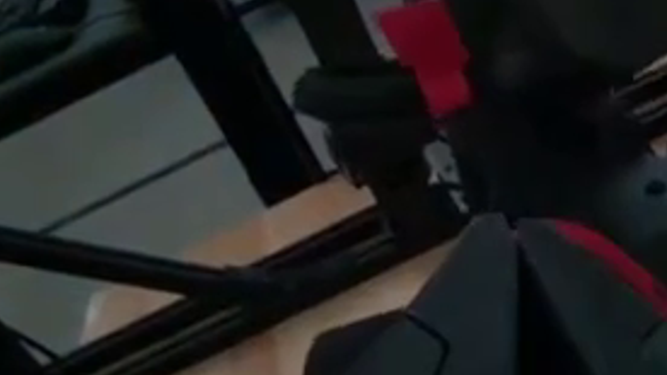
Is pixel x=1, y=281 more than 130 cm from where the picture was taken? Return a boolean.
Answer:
True
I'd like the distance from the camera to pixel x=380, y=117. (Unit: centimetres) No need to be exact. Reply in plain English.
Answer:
Pixel x=380, y=117 sits 59 cm from the camera.
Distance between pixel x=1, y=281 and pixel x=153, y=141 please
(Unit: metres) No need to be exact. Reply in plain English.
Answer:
In the real scene, pixel x=1, y=281 and pixel x=153, y=141 are separated by 0.82 m, point to point.
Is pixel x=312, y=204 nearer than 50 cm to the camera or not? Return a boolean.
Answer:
False
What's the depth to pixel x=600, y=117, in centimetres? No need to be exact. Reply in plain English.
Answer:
Measured from the camera, pixel x=600, y=117 is 23 cm away.
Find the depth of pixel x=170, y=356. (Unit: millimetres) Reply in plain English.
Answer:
Pixel x=170, y=356 has a depth from the camera of 704 mm.
